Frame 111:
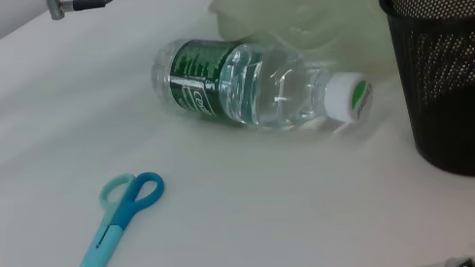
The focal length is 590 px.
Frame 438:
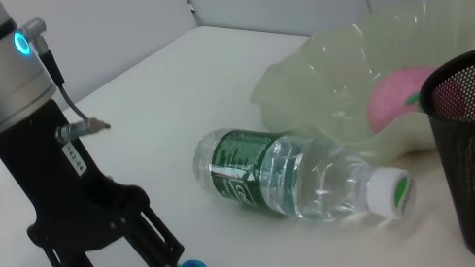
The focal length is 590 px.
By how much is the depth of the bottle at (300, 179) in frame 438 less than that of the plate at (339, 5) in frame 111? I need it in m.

0.12 meters

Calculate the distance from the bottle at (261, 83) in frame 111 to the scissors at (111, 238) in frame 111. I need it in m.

0.15 meters

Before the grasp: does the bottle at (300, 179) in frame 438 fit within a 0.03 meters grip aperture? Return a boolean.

false

